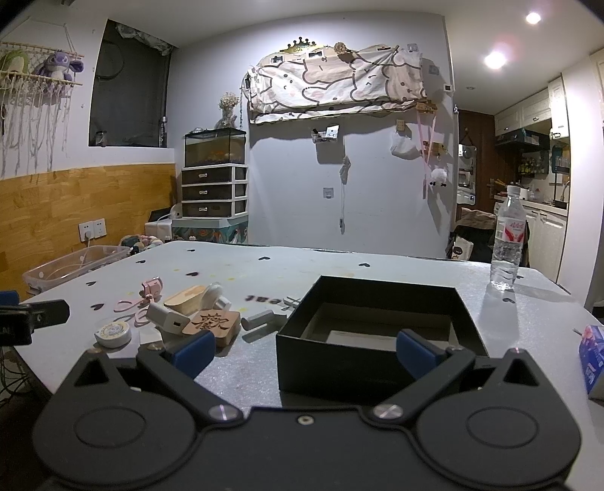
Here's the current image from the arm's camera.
[request] what depth is point <222, 210> at
[A] 55.8 inches [B] 35.2 inches [C] 22.2 inches [D] 88.4 inches
[reply] A
[request] Need depth of point <512, 165> from the camera.
[A] 18.9 inches [B] 109.1 inches [C] 60.8 inches [D] 33.9 inches
[reply] B
[request] Distance from camera: which is greater, point <94, 297> or point <273, 210>?
[A] point <273, 210> [B] point <94, 297>
[reply] A
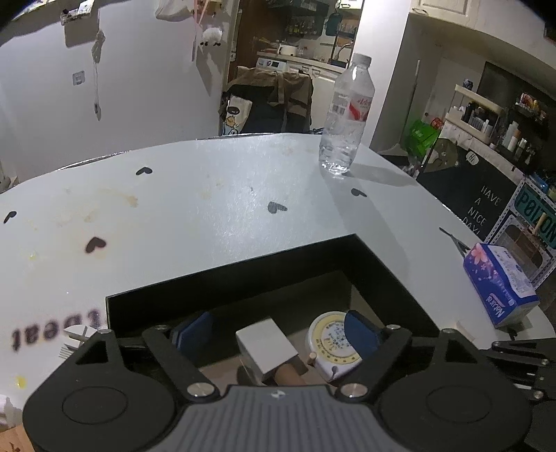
[request] what depth is point <393, 61> at
[A] 80.4 inches [B] 47.9 inches
[reply] B
[request] Need depth of point <402, 66> from the camera.
[A] 81.5 inches [B] 48.7 inches
[reply] B
[request] Distance from camera: which is greater, point <204, 360> or point <345, 55>?
[A] point <345, 55> [B] point <204, 360>
[reply] A
